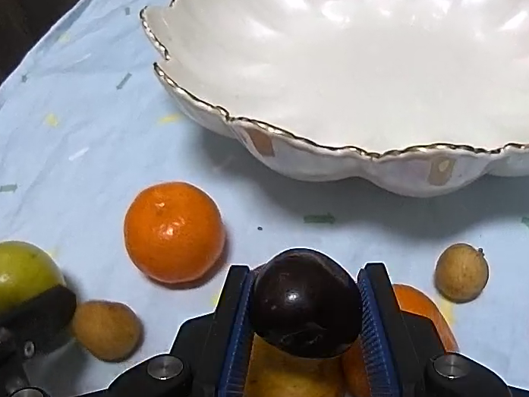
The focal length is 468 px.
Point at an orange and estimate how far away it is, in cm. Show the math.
Pixel: (173, 232)
Endpoints: (162, 183), (186, 287)
Apparent size = √((186 - 162)² + (287 - 183)²) = 107 px
True size ≈ 4.6 cm
Distance = focal length · true size / apparent size = 468 · 4.6 / 107 = 20.1 cm
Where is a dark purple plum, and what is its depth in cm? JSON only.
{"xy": [305, 304], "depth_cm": 9.9}
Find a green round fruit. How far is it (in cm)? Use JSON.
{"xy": [13, 278], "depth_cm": 15.8}
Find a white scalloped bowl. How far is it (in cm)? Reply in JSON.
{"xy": [374, 57], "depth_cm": 30.0}
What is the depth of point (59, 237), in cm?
22.0
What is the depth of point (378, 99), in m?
0.268
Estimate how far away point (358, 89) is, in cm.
27.6
